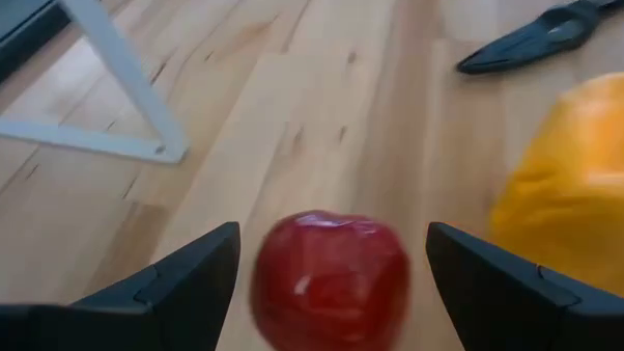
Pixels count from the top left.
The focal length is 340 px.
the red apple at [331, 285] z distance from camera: 10.4 centimeters
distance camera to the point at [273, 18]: 30.8 centimeters
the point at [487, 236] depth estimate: 16.4 centimeters
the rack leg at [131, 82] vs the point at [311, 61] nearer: The rack leg at [131, 82]
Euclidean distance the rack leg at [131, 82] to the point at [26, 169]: 13.2 centimeters
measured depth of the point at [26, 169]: 23.0 centimeters
